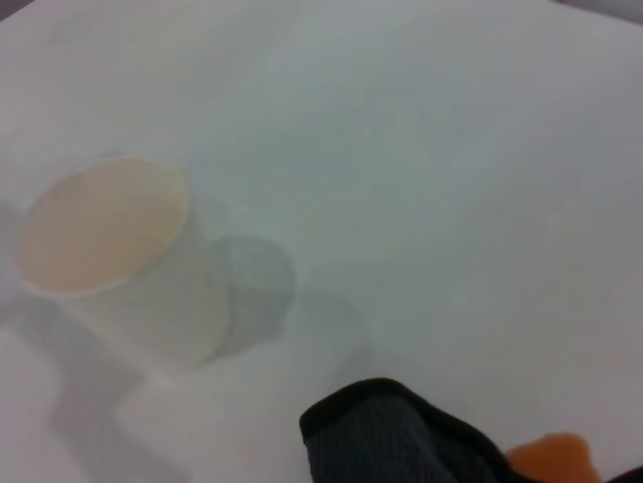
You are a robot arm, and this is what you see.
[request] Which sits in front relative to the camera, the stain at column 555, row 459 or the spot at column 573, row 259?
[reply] The stain at column 555, row 459.
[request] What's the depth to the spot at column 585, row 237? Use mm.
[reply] Approximately 294 millimeters.
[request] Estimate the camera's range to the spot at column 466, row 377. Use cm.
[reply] Approximately 26.4 centimeters.
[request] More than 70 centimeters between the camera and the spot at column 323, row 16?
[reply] No.
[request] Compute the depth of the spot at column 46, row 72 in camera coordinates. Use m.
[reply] Approximately 0.511 meters.
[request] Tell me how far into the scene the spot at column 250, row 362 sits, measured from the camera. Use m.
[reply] Approximately 0.293 meters.
